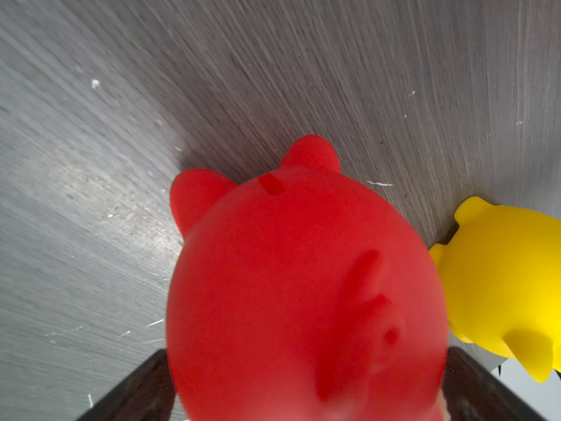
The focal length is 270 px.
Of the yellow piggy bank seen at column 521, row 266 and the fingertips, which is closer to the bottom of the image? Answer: The fingertips are nearer the bottom of the image than the yellow piggy bank seen at column 521, row 266.
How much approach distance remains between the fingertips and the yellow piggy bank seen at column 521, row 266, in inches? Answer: 3.4 in along the approach axis.
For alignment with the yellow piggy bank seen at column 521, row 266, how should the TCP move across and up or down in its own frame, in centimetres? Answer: To line the gripper up with the yellow piggy bank seen at column 521, row 266 in its own frame, it should move 14.8 cm right and 2.7 cm down.
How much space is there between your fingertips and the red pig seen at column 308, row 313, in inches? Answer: The gap is 1.4 in.
